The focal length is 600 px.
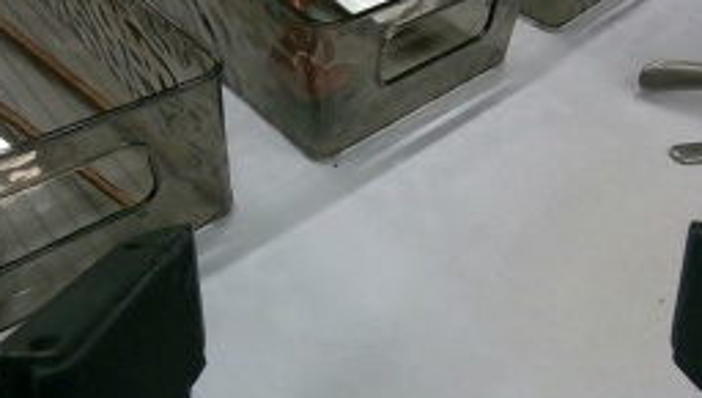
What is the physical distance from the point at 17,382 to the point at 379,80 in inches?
9.30

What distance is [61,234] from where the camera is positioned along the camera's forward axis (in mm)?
254

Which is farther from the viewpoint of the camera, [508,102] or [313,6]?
[313,6]

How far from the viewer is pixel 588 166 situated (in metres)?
0.304

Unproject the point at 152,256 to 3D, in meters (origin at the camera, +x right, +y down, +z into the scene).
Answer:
(-0.028, 0.008, 0.085)

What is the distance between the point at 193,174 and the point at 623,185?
209 mm

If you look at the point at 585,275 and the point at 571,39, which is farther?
the point at 571,39

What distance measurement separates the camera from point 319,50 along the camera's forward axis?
0.246 meters

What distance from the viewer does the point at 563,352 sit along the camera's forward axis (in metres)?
0.230

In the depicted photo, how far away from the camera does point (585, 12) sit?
0.410 meters

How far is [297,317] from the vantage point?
235 millimetres

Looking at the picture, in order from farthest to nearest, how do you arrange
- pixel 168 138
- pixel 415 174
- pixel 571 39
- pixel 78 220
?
pixel 571 39, pixel 415 174, pixel 78 220, pixel 168 138

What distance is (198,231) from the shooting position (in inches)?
10.32

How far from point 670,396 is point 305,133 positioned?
0.192 meters

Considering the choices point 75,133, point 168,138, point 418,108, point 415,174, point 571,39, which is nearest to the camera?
point 75,133

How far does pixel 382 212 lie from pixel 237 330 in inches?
3.35

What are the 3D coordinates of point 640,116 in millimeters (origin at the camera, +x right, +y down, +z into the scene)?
(167, -48, 333)

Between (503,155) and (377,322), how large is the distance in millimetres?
122

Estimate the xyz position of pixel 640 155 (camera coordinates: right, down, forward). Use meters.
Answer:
(0.157, -0.024, 0.312)

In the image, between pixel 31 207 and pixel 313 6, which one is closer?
pixel 31 207

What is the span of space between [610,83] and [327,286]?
0.226 m

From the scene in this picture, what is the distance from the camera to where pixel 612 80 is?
35.7 centimetres

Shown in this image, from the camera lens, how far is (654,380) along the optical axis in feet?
0.733
